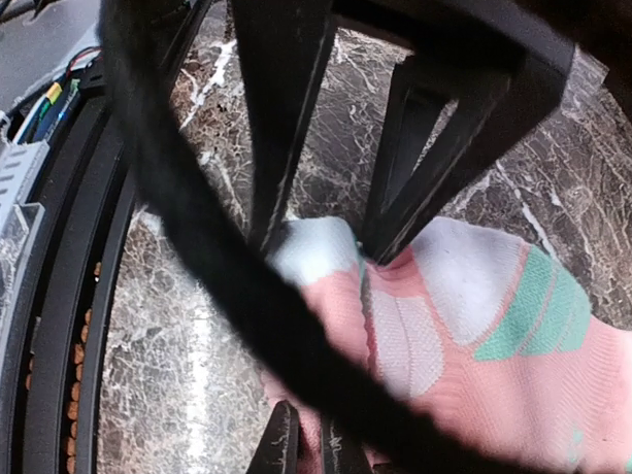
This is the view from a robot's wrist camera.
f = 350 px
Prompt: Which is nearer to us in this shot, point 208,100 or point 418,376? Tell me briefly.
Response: Point 418,376 is closer to the camera.

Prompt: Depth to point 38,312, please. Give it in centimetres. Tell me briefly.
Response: I'd say 13.1 centimetres.

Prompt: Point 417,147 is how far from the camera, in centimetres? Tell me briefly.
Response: About 11.7 centimetres.

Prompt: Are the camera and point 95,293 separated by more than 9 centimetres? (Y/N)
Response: Y.

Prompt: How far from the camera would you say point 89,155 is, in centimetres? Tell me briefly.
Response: It's roughly 17.7 centimetres from the lens.

